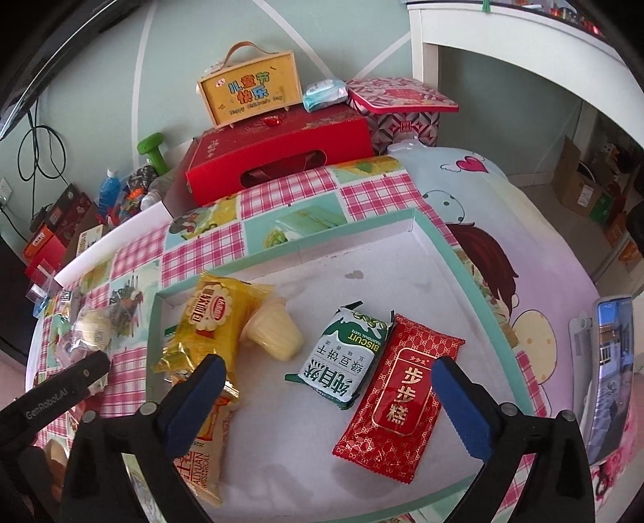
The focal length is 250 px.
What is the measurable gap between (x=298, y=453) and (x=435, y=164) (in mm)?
386

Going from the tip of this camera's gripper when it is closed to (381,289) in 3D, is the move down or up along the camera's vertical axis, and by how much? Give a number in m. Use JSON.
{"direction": "up", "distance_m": 0.031}

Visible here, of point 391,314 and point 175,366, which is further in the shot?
point 391,314

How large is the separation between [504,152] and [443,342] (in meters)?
1.051

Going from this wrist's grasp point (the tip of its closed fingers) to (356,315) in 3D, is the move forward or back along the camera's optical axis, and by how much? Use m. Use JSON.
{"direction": "forward", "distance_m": 0.048}

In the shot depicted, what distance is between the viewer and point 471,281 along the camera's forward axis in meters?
0.174

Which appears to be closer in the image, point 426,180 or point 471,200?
point 471,200

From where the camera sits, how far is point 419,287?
0.210 meters

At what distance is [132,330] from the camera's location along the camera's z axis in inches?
9.57

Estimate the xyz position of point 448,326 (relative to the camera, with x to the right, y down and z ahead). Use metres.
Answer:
(0.101, 0.036, 0.185)

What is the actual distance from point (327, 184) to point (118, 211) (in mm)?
551

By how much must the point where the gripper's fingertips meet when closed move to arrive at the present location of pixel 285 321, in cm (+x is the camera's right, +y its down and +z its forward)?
(-3.1, -0.9, 5.0)

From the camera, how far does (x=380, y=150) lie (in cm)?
46.9

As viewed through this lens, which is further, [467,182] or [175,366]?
[467,182]

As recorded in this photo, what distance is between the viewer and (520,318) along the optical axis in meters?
0.172

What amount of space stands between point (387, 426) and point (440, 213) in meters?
0.225

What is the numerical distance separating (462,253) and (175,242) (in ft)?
1.156

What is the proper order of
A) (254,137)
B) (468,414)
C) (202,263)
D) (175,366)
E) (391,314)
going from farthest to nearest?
1. (254,137)
2. (202,263)
3. (391,314)
4. (175,366)
5. (468,414)

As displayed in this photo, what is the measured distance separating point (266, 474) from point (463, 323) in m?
0.201

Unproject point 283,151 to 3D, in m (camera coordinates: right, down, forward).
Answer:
(-0.073, -0.224, 0.374)

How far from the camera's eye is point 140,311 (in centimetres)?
25.5

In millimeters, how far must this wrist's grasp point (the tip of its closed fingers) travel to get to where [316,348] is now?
42

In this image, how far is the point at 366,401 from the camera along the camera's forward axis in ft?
0.517

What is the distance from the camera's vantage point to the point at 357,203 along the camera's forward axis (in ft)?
0.910

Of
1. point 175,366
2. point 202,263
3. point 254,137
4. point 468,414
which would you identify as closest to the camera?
point 468,414

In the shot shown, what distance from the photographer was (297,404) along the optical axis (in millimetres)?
174

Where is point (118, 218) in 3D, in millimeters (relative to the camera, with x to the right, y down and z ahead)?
(-509, -160, 431)
